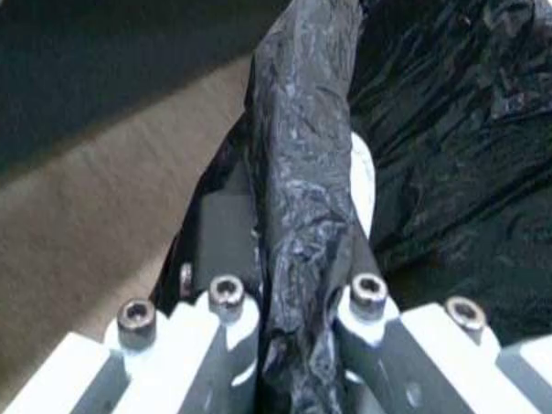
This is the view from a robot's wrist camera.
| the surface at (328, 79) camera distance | 5.0 inches |
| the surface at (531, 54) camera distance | 7.9 inches |
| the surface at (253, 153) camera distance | 4.9 inches |
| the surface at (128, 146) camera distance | 24.1 inches |
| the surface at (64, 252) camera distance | 19.1 inches |
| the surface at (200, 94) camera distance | 29.9 inches |
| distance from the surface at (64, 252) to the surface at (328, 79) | 17.5 inches |
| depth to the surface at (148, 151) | 24.7 inches |
